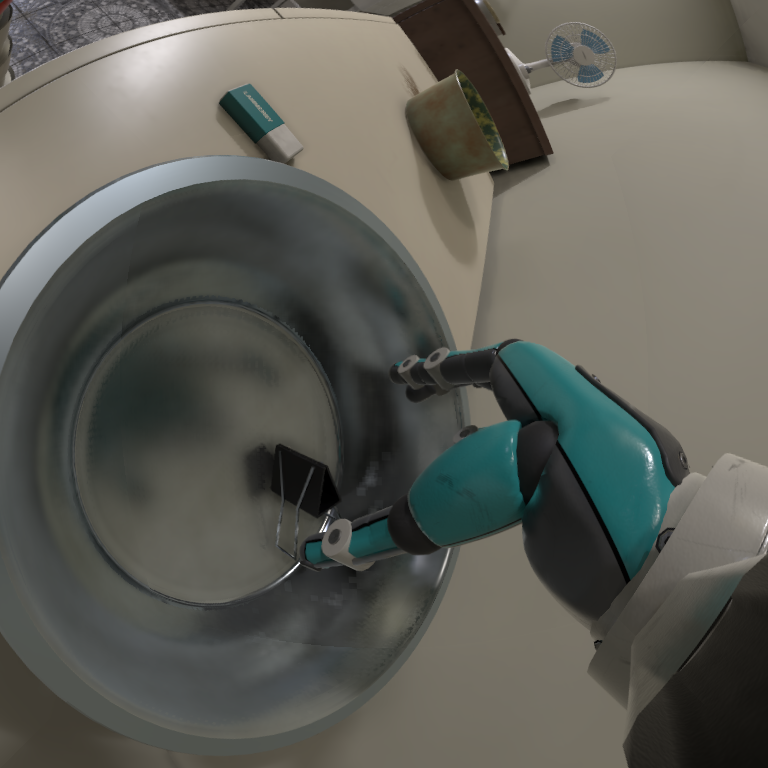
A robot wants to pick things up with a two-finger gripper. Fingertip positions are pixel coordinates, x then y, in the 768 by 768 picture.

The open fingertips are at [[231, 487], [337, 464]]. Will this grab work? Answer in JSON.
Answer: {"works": true}

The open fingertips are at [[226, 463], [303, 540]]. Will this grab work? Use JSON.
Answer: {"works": false, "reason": "slips"}

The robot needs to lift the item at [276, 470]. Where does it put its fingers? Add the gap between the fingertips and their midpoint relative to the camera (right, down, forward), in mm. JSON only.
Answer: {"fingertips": [[237, 499], [335, 476]], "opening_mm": 60, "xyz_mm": [-45, 50, 154]}

